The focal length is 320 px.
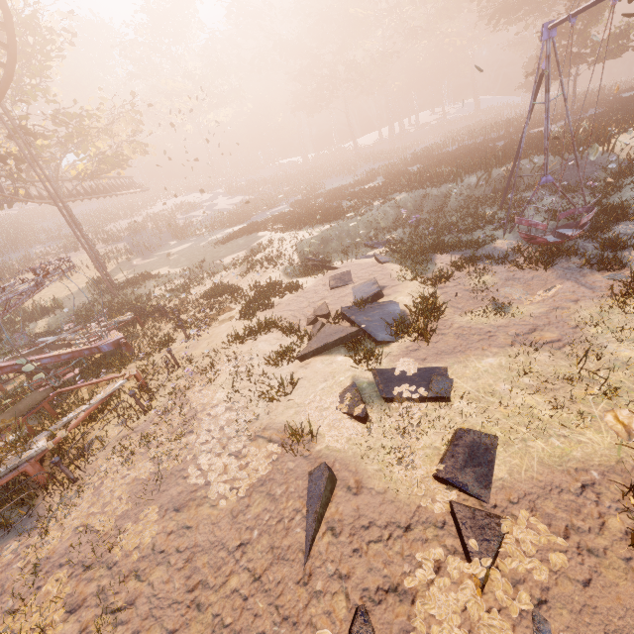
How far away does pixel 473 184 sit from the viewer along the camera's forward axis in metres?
18.6

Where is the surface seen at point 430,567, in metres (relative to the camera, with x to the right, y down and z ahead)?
(1.42, 3.12, 3.96)

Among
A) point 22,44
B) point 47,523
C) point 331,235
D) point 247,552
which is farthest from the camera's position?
point 22,44

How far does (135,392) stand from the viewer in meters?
8.95

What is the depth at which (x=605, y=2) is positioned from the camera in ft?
78.8

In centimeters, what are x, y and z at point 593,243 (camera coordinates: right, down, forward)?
(897, -239, 1027)

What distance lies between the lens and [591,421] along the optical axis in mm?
4988

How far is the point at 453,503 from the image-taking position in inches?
176

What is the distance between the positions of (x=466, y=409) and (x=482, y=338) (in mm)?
2329

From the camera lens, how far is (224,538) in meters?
5.11

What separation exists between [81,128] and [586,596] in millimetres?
32567

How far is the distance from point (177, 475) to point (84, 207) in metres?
74.4

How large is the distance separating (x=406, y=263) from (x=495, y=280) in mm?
3858

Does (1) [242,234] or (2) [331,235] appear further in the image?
(1) [242,234]

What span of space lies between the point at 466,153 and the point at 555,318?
25.8m

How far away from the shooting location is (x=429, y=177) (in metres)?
22.4

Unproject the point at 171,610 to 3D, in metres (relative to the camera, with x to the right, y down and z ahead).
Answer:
(-1.97, 3.99, 4.31)

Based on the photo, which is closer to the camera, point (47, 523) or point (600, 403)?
point (600, 403)

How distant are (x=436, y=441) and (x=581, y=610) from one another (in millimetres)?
2479

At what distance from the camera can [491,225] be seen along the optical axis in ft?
45.5

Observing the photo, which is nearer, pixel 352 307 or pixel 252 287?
pixel 352 307

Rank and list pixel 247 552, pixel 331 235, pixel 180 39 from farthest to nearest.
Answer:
pixel 180 39
pixel 331 235
pixel 247 552

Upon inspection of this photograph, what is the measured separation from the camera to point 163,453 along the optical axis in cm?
679
